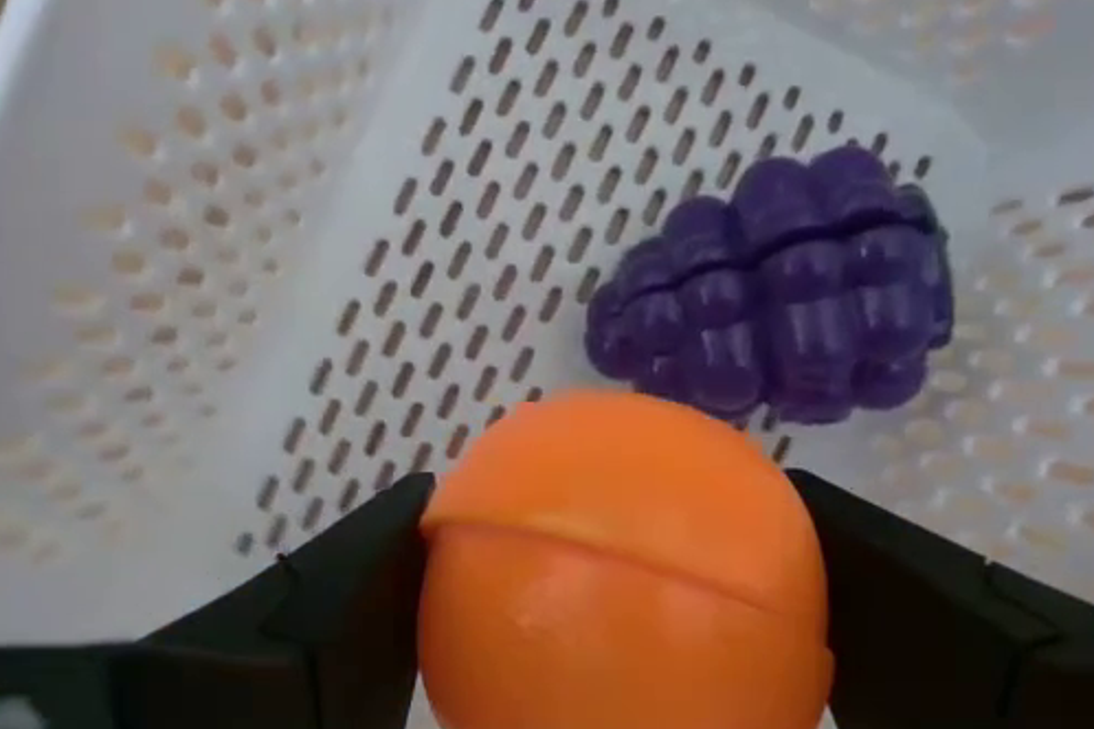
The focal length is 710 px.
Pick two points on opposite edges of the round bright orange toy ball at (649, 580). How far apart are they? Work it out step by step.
Physical size ≈ 4.7 cm
Edges: (422, 580), (827, 580)
Size in pixels = 827 - 422 = 405 px
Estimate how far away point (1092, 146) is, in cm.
12.5
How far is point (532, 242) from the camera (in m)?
0.156
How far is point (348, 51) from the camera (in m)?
0.134
